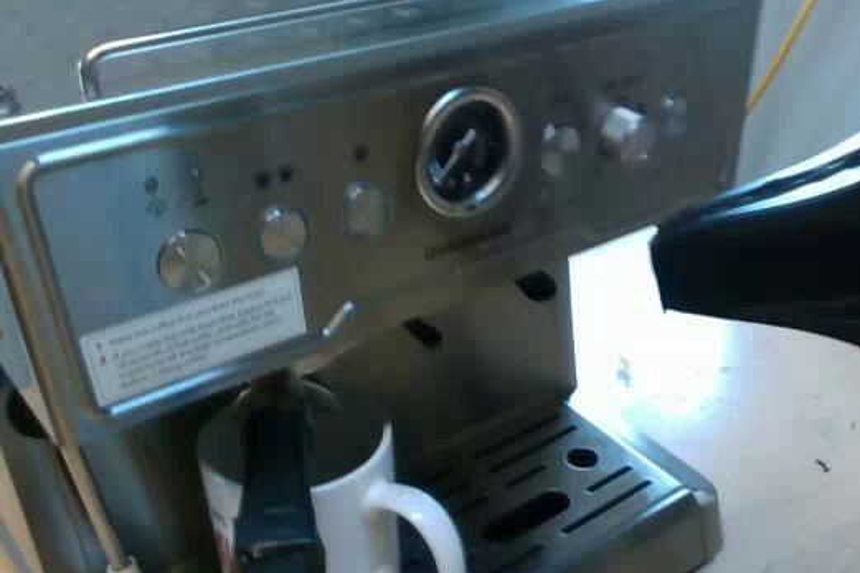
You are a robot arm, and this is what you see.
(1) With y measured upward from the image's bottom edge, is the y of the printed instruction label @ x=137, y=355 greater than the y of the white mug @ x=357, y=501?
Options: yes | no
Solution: yes
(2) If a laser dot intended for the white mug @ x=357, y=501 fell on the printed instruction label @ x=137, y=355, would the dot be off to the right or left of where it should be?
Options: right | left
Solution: left
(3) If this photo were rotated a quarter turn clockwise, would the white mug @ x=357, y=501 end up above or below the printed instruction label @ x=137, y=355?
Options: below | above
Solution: below
